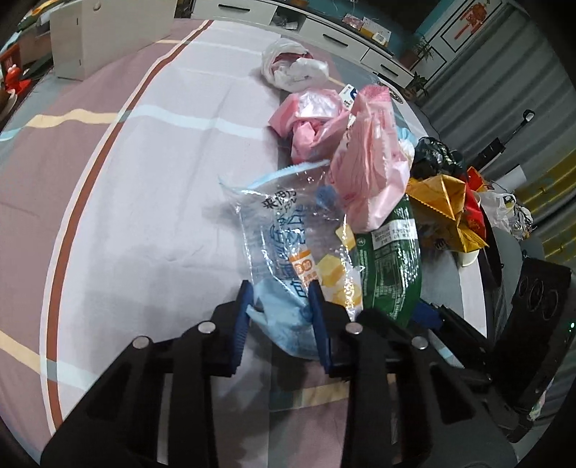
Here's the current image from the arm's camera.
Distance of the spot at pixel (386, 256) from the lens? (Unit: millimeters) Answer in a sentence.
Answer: The spot at pixel (386, 256) sits about 128 mm away.
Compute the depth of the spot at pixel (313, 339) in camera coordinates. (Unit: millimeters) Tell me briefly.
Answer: Somewhere near 99 mm.
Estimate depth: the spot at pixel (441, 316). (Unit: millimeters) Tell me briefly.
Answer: Maybe 126 mm.
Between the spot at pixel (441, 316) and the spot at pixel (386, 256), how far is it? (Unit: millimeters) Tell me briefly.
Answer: Best guess: 74 mm.
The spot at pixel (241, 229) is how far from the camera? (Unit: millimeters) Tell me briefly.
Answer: Depth: 143 mm.
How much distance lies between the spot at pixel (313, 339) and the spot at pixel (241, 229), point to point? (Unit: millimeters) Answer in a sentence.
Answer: They're about 81 mm apart.
